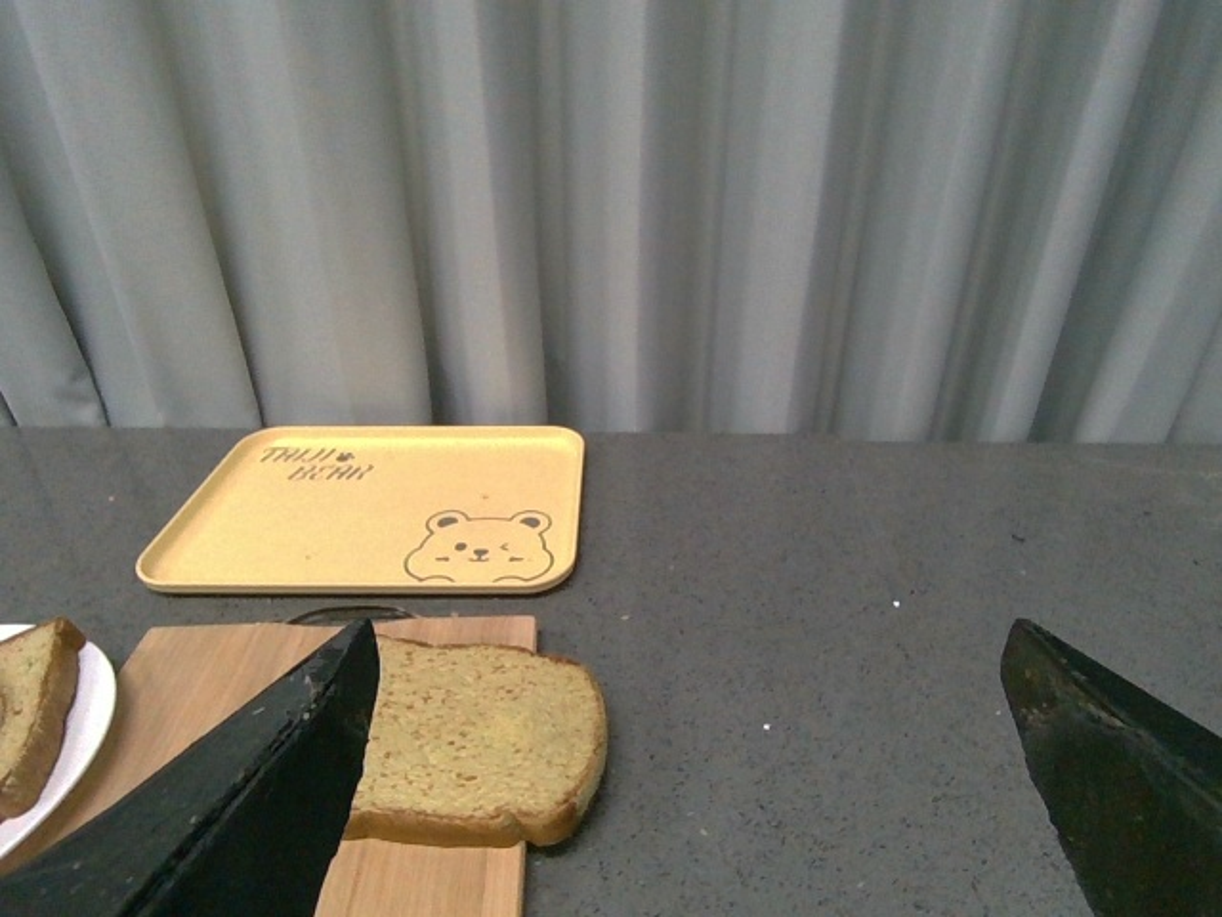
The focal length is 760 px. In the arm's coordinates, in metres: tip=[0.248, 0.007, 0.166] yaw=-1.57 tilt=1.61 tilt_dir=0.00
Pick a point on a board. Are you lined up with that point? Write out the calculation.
Board: at (209, 679)
Spot straight below the gripper: below the picture
Offset right in the picture ≈ -0.244 m
Offset up in the picture ≈ 0.246 m
Picture right, in the arm's axes = (cos(yaw), sin(yaw)) = (cos(-1.57), sin(-1.57)) = (0.001, -1.000)
Picture up, in the arm's axes = (-sin(yaw), cos(yaw)) = (1.000, 0.001)
Move = offset right × picture right + offset up × picture up = -0.244 × (0.001, -1.000) + 0.246 × (1.000, 0.001) = (0.246, 0.244) m
Target = tip + move = (0.248, 0.007) + (0.246, 0.244) = (0.494, 0.251) m
Length of the move = √(0.246² + 0.244²) = 0.346 m
Lined up (within 0.02 m)? 0.346 ≥ 0.02, so no
